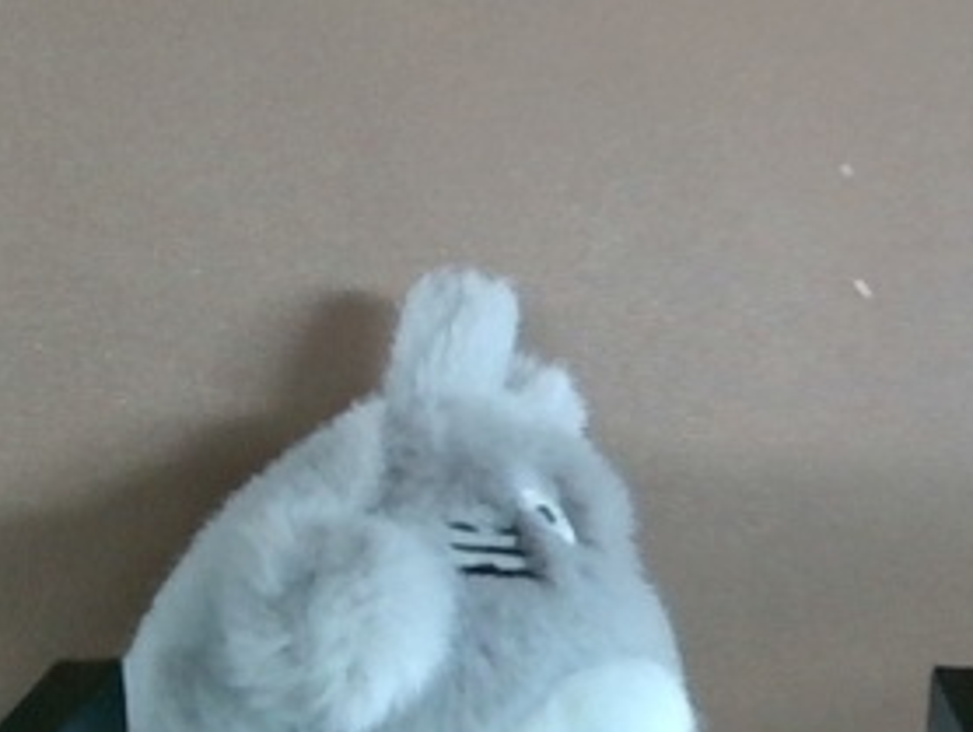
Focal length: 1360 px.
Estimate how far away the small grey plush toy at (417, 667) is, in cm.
16.9
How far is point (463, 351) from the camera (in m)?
0.198
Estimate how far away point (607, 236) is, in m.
0.252
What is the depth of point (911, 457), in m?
0.278
